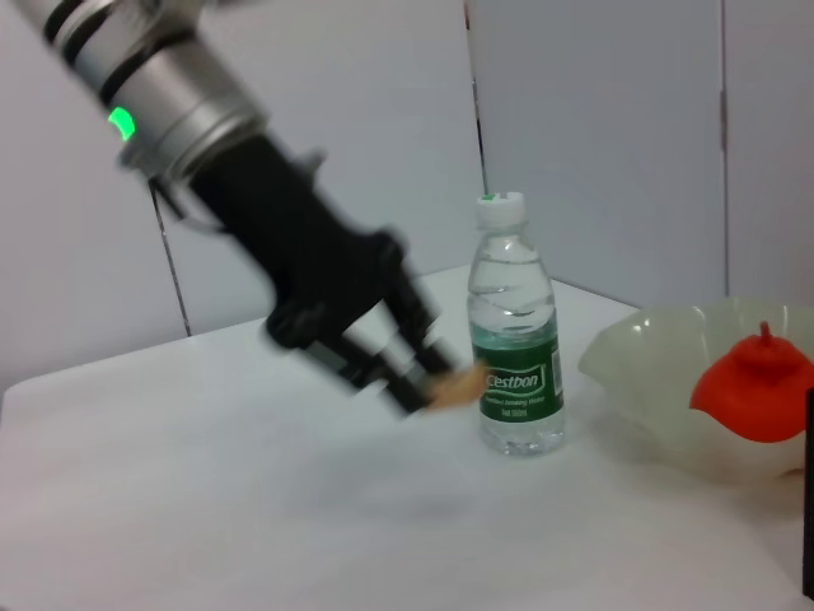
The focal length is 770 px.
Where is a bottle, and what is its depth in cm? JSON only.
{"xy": [514, 345], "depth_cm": 50.6}
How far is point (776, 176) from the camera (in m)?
0.589
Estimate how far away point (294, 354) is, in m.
0.790
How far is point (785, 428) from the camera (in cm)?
45.9
